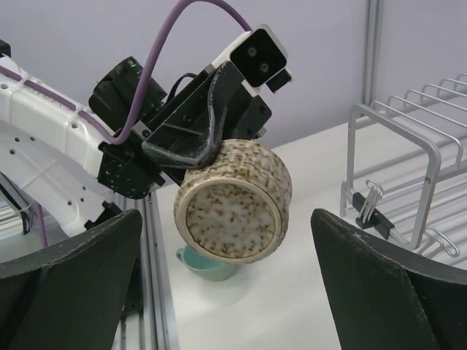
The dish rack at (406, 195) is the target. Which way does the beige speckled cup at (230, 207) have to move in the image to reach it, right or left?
Right
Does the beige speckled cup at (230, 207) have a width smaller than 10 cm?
Yes
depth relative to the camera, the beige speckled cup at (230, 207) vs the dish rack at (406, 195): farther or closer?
Closer
